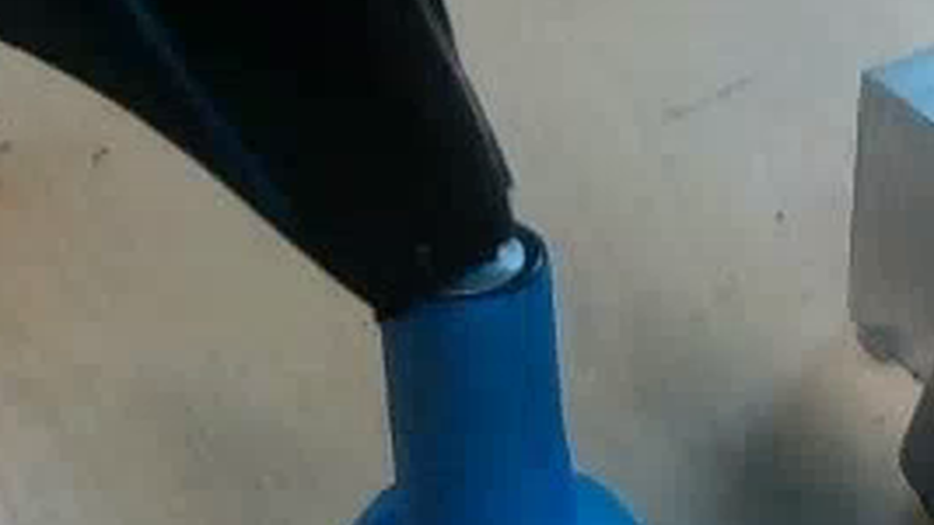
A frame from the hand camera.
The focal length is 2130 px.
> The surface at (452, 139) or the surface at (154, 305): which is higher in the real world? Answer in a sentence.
Of the surface at (452, 139) and the surface at (154, 305), the surface at (452, 139) is higher.
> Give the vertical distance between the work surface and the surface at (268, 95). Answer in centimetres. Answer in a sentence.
The surface at (268, 95) is 12.0 cm above the work surface.
